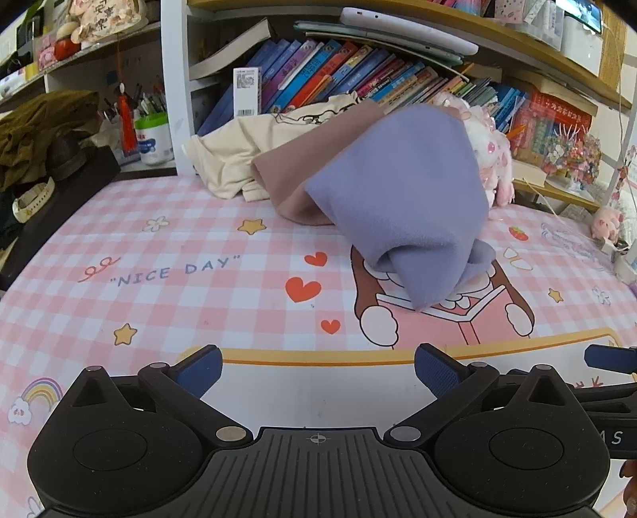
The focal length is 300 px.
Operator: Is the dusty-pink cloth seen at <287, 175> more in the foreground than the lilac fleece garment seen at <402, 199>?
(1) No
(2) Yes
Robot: 1
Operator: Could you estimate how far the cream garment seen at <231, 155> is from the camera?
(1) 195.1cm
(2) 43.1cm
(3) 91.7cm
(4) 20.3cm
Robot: 2
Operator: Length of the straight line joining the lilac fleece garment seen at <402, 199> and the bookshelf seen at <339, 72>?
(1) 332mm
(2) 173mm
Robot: 1
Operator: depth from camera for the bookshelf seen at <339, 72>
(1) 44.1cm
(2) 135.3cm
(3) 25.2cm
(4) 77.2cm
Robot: 1
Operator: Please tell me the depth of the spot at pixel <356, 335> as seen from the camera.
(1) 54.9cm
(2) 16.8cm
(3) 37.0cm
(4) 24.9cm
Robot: 4
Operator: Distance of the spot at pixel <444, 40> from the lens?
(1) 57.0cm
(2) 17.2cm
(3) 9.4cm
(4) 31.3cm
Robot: 4
